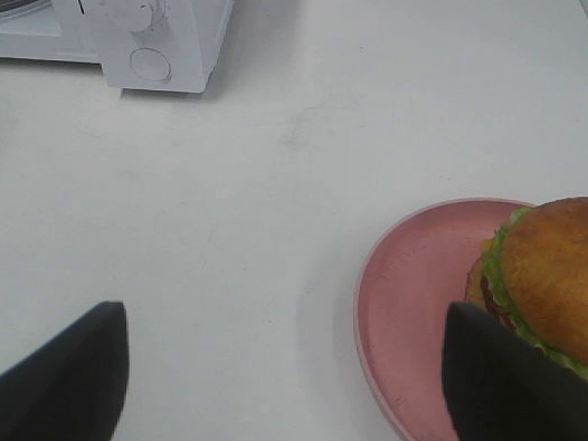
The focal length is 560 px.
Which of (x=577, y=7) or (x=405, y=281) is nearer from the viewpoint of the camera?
(x=405, y=281)

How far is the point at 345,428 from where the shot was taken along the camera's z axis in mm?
338

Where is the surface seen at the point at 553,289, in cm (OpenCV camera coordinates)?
(15.7, 4.2, 34.4)

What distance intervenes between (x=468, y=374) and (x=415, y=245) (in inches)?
12.27

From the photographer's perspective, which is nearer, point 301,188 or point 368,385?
point 368,385

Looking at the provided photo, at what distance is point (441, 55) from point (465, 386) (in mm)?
516

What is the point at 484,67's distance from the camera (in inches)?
22.09

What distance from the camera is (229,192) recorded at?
17.82 inches

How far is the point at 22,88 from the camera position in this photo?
1.750 ft

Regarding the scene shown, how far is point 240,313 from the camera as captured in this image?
385mm

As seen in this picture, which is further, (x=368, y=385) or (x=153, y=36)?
(x=153, y=36)

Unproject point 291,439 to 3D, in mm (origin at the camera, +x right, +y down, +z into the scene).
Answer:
(-2, 127, 334)

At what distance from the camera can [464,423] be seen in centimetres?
11.3

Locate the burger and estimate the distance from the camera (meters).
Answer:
(567, 285), 0.342 meters

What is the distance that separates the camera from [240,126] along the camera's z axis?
50.2cm

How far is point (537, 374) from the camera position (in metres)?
0.090

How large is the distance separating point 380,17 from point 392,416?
44.0cm

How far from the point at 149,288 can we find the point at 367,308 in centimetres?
15.3

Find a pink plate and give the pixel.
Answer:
[410,306]
